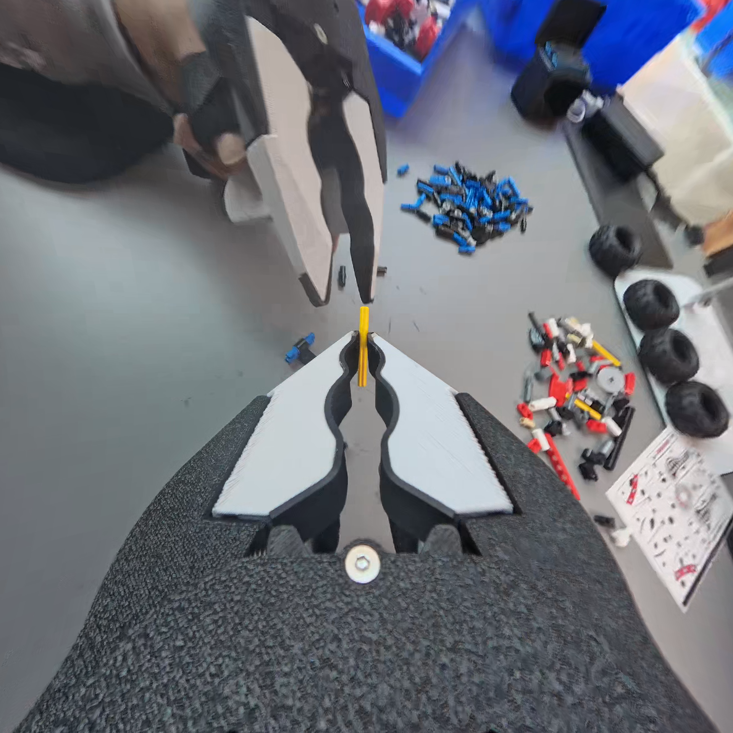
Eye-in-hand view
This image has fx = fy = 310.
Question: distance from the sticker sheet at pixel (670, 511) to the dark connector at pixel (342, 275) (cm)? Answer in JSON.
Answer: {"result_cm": 35}

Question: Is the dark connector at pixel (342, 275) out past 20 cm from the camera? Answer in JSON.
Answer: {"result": true}

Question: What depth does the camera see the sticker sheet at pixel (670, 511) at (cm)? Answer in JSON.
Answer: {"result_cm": 27}

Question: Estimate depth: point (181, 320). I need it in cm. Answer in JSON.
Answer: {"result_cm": 20}

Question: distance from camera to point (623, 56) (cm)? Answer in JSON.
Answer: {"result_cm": 46}

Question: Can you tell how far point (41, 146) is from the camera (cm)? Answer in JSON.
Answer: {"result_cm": 19}

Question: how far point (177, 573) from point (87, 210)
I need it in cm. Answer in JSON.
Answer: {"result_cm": 25}

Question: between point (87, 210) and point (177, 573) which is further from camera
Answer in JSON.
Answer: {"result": "point (87, 210)"}

